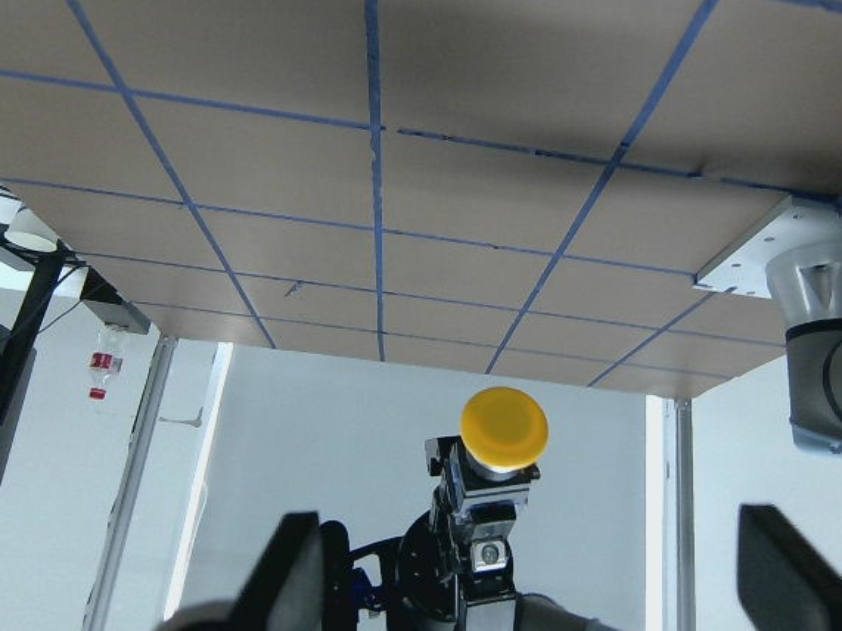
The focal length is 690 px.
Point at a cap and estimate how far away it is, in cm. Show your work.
Pixel: (503, 428)
Edges: (460, 429), (547, 429)
Size in the image = 547 - 460 = 87 px
True size ≈ 4.7 cm
Distance from the camera = focal length · true size / size in the image = 690 · 4.7 / 87 = 37.3 cm
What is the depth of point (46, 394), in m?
2.443
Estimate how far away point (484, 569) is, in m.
0.409
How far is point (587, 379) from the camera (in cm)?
153.0
